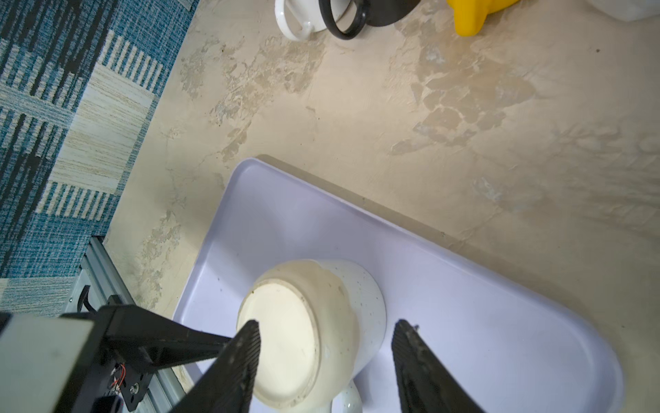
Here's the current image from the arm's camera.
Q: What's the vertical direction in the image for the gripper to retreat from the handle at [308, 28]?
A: down
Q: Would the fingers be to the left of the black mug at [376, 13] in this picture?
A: yes
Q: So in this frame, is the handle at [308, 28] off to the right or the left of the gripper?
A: left
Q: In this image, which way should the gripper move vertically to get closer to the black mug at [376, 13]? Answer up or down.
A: up
